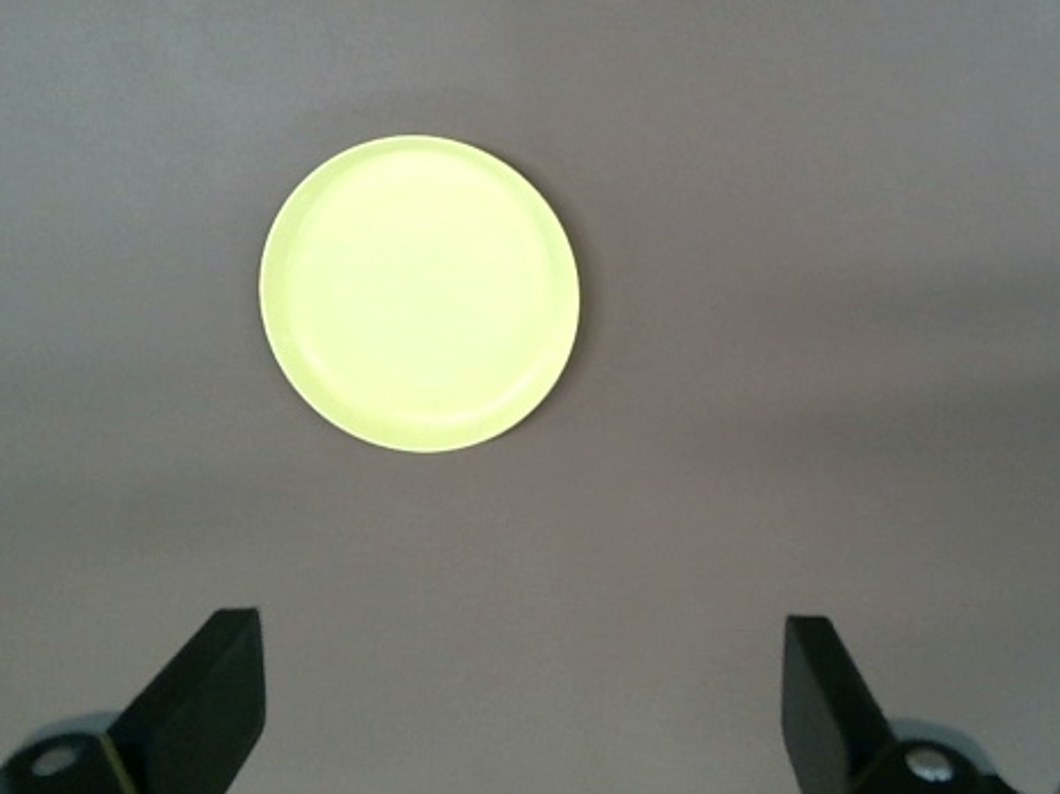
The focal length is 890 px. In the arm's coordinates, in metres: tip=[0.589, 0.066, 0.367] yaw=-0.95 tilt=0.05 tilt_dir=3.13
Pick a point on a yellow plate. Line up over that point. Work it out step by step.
Yellow plate: at (422, 294)
Spot straight below the gripper: (587, 313)
Offset right in the picture: about -0.098 m
Offset up in the picture: about 0.013 m
Picture right, in the arm's axes = (cos(yaw), sin(yaw)) = (cos(-0.95), sin(-0.95)) = (0.582, -0.813)
Picture up, in the arm's axes = (-sin(yaw), cos(yaw)) = (0.813, 0.582)
Move = offset right * picture right + offset up * picture up = -0.098 * (0.582, -0.813) + 0.013 * (0.813, 0.582) = (-0.046, 0.087) m
Target = tip + move = (0.589, 0.066) + (-0.046, 0.087) = (0.543, 0.153) m
Distance to move = sqrt((-0.046)^2 + 0.087^2) = 0.098 m
Already lined up (within 0.02 m)? 0.098 >= 0.02, so no
